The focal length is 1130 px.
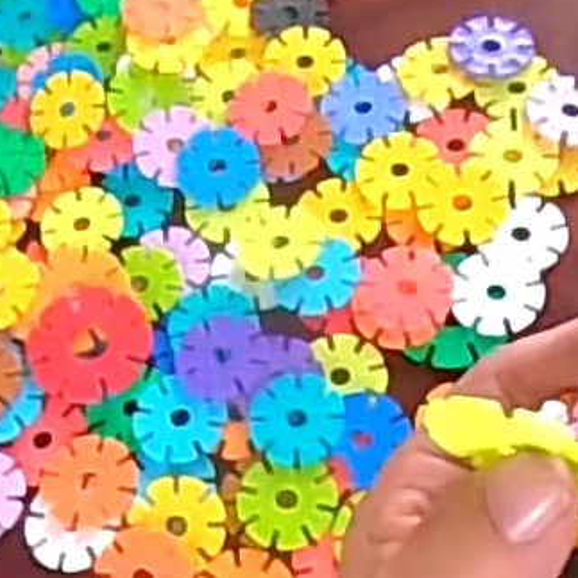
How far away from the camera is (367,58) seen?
1.446 ft

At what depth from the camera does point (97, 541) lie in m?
0.36

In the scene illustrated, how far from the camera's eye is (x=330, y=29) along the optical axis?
449 mm

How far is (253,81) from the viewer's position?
437mm

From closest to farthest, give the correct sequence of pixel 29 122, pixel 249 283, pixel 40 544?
1. pixel 40 544
2. pixel 249 283
3. pixel 29 122

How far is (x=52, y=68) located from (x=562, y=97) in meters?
0.20

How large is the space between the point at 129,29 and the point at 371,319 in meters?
0.16

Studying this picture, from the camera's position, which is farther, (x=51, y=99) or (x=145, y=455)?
(x=51, y=99)

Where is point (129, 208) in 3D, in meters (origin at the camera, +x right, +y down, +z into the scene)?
(-0.060, -0.030, 0.423)

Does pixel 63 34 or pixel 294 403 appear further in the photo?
pixel 63 34

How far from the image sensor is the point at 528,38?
0.43 metres

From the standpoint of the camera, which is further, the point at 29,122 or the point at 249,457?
the point at 29,122

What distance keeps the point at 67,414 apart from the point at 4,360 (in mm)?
31

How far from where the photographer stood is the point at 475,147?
16.33 inches

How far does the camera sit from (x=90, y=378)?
1.265ft

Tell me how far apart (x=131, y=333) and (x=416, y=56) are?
155mm

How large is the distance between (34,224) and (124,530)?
0.13 meters

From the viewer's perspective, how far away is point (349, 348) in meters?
0.38

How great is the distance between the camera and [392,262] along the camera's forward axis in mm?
394

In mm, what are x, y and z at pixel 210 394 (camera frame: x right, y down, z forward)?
(-27, 36, 379)

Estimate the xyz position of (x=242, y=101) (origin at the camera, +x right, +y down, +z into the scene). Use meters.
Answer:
(-0.018, -0.072, 0.434)

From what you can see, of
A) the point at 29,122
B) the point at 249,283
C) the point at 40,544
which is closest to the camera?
the point at 40,544

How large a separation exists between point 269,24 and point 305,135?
59mm
